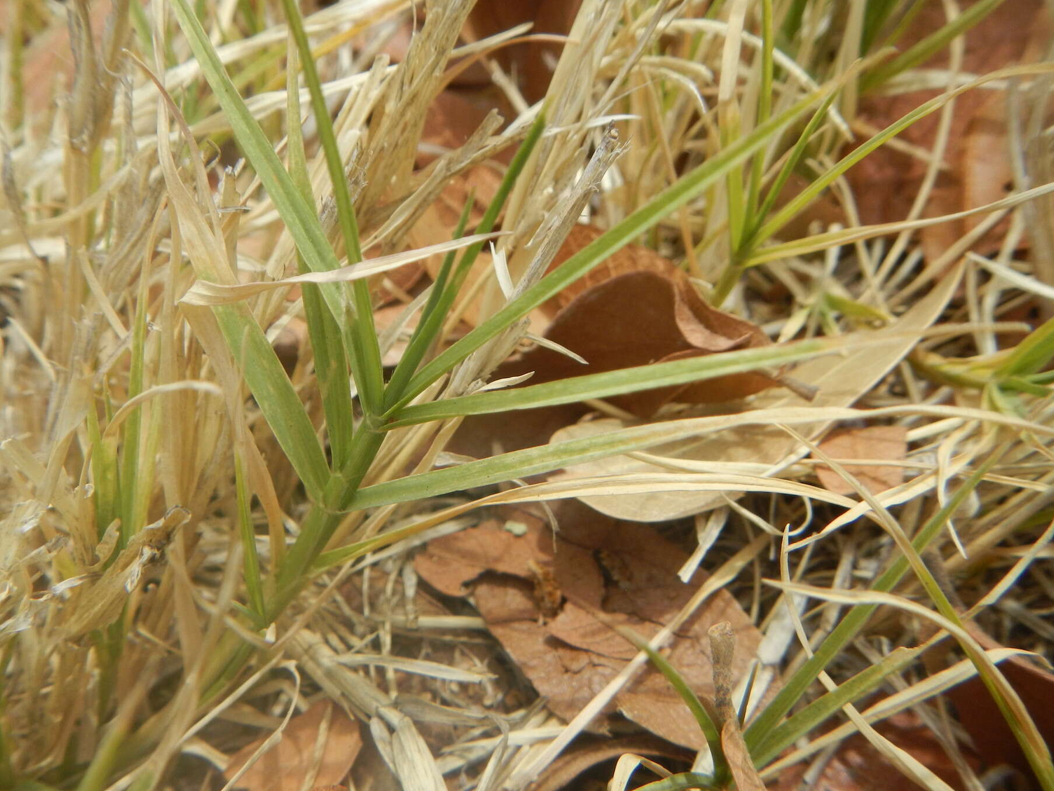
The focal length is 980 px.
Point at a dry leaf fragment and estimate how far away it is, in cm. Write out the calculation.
Location: (758, 439)
Opposite edges: (589, 504), (955, 281)
Apparent size = √((955 - 589)² + (504 - 281)²) = 429 px
Real size ≈ 7.3 cm
Depth = focal length · real size / apparent size = 980 · 7.3 / 429 = 16.7 cm
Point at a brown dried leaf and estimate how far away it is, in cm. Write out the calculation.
Location: (586, 595)
Opposite edges: (440, 537), (711, 672)
Apparent size = √((711 - 440)² + (672 - 537)²) = 303 px
Real size ≈ 5.1 cm
Depth = focal length · real size / apparent size = 980 · 5.1 / 303 = 16.5 cm
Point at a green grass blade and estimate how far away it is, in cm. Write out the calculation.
Location: (313, 295)
Opposite edges: (288, 55), (342, 461)
Apparent size = √((342 - 288)² + (461 - 55)²) = 410 px
Real size ≈ 5.2 cm
Depth = focal length · real size / apparent size = 980 · 5.2 / 410 = 12.4 cm
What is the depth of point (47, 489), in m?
0.13
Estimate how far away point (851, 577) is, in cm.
17.0
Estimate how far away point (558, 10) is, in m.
0.21
